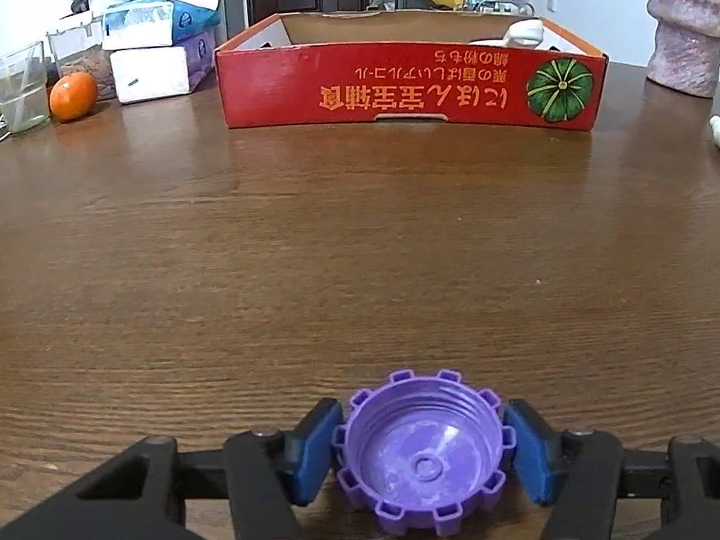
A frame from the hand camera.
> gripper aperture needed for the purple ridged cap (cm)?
4.8 cm
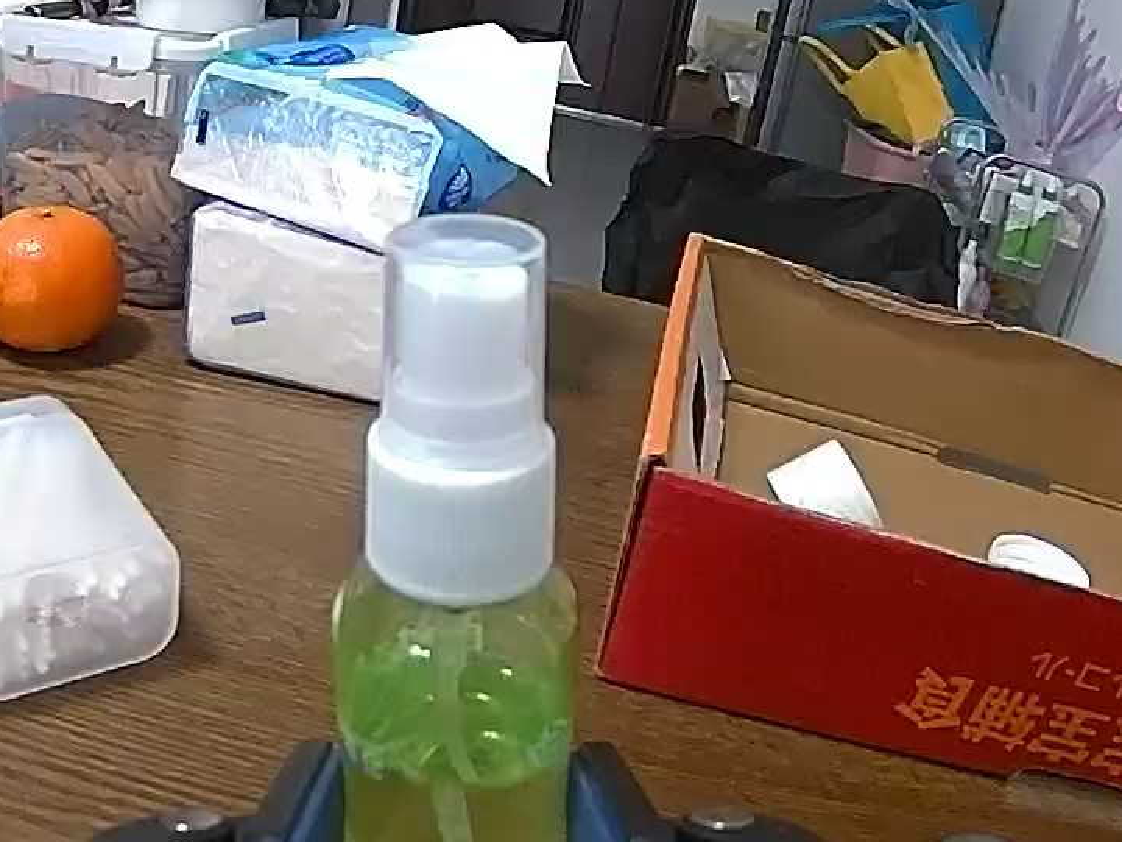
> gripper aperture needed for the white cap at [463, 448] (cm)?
1.7 cm
